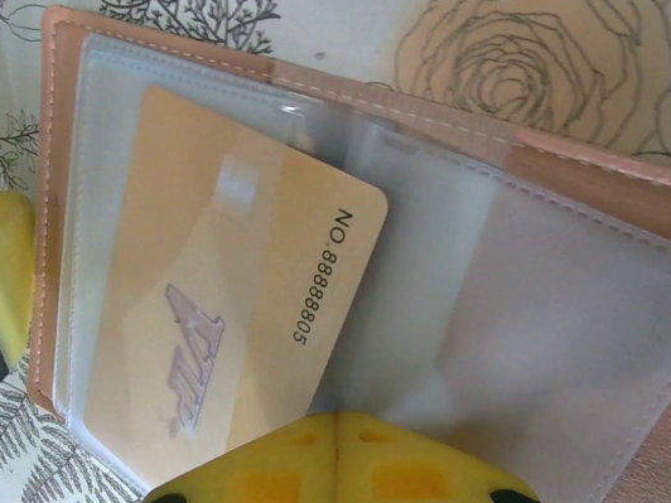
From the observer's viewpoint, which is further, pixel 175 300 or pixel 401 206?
pixel 175 300

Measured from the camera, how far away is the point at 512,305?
80mm

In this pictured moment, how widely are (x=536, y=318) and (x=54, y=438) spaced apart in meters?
0.141

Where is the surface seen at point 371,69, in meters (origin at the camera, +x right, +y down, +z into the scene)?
(0.006, -0.031, 0.085)

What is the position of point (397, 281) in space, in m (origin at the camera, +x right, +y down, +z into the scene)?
(0.011, 0.005, 0.088)

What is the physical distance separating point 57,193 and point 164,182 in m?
0.035

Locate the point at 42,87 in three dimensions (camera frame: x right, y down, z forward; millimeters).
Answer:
(-70, -39, 115)

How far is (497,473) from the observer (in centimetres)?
6.8

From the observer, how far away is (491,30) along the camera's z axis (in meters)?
0.076

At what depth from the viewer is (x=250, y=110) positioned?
0.093 m

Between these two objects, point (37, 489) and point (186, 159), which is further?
point (37, 489)

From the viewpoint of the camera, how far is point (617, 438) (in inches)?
3.05

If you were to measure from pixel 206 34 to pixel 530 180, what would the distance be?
2.68 inches

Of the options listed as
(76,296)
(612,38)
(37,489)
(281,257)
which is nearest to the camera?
(612,38)

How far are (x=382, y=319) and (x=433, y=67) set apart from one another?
44mm

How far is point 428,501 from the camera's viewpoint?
0.204 ft

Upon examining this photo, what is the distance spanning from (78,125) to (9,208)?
25 mm

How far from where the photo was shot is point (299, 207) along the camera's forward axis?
90 mm

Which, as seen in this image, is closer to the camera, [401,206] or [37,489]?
[401,206]

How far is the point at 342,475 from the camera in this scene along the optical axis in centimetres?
6.8

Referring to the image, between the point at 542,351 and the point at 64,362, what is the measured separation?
0.399 ft

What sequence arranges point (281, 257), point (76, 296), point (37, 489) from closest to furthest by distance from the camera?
point (281, 257) → point (76, 296) → point (37, 489)

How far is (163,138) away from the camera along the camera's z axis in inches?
4.08
